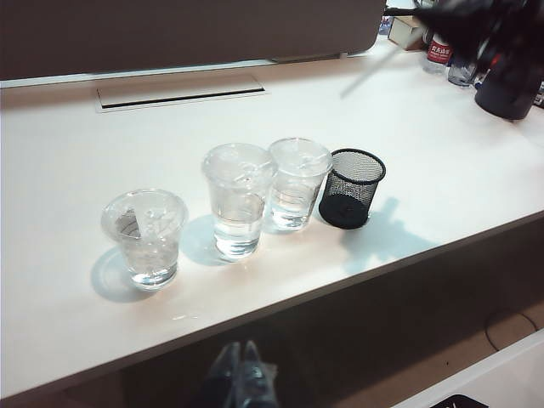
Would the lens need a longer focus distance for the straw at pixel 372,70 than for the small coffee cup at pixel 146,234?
Yes.

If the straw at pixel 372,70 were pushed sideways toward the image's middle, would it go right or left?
Left.

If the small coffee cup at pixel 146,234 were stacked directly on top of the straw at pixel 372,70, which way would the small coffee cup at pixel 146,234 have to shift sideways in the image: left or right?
Right.

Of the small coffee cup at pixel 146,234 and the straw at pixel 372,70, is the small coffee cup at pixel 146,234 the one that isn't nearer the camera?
No.

